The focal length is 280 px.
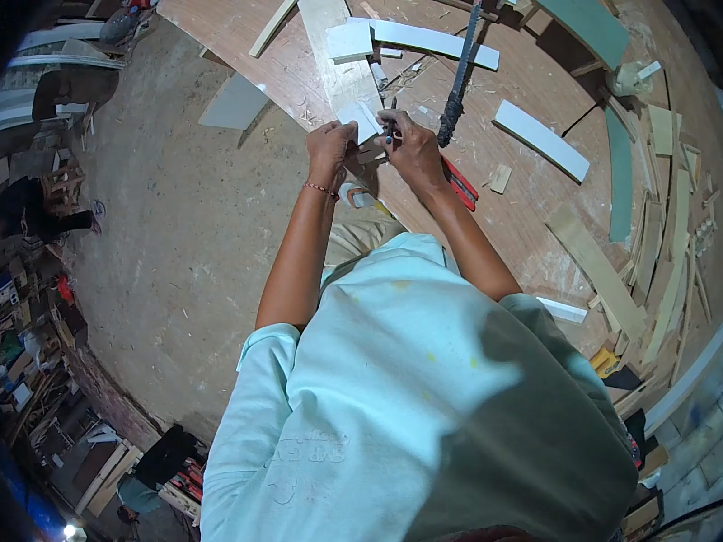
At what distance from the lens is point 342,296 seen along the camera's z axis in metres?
0.294

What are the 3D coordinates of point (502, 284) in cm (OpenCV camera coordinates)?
(17.7, 1.6, 31.7)

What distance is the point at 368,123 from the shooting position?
35.7 centimetres

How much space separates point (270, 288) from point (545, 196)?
1.531ft

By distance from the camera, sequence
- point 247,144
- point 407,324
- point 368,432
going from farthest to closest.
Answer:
1. point 247,144
2. point 407,324
3. point 368,432

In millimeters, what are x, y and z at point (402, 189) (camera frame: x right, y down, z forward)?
(67, -136, 449)

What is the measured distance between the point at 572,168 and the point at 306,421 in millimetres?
537

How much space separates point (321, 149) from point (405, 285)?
19.2 cm

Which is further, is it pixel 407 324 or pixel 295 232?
pixel 295 232

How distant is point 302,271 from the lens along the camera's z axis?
1.029 feet

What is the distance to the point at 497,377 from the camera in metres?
0.190

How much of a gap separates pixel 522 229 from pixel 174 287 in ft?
6.633

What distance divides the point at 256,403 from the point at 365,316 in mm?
130

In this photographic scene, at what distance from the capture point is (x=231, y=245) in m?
1.389

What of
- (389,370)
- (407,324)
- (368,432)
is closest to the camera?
(368,432)

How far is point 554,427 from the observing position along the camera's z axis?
13.8cm

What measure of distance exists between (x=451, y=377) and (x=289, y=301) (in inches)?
7.37

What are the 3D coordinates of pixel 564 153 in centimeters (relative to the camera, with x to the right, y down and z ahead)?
(34.8, -20.9, 35.5)

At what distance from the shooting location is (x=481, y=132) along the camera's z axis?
388 mm

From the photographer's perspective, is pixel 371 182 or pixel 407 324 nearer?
pixel 407 324

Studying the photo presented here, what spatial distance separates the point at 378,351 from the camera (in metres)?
0.223

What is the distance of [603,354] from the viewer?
489 millimetres

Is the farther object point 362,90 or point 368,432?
point 362,90
